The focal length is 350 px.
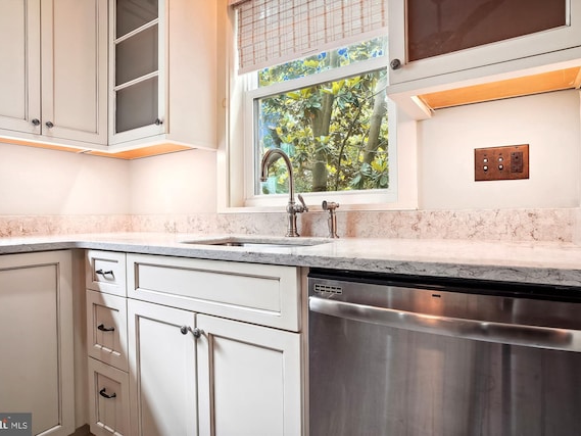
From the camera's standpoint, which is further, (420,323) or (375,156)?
(375,156)

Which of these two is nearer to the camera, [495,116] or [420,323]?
[420,323]

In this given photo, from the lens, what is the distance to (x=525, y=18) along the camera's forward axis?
883mm

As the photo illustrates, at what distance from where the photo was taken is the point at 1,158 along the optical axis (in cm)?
178

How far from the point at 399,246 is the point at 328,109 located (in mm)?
915

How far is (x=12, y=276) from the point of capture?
1.32 metres

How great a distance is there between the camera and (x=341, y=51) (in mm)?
1672

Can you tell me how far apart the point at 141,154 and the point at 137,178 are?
0.58 feet

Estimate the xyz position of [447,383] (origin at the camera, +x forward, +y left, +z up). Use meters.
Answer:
(0.74, -0.33, -0.35)

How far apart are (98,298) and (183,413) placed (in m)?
0.61

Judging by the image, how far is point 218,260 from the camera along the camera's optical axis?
1.08 m

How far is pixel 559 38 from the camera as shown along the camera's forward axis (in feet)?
2.75

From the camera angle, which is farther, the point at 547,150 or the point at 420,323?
the point at 547,150

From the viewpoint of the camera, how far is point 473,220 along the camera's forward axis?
124cm

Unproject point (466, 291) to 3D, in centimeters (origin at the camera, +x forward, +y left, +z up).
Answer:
(73, -36, -15)

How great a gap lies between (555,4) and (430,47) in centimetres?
29

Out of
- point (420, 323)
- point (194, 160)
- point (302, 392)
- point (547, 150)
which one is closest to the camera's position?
point (420, 323)

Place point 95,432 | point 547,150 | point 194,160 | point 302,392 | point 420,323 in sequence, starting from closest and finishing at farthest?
point 420,323 → point 302,392 → point 547,150 → point 95,432 → point 194,160

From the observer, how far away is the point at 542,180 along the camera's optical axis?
3.79ft

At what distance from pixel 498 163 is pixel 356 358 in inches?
33.6

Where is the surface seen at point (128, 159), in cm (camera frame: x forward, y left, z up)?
(235, 110, 39)

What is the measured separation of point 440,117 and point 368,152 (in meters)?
0.37

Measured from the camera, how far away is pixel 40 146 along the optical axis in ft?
6.32
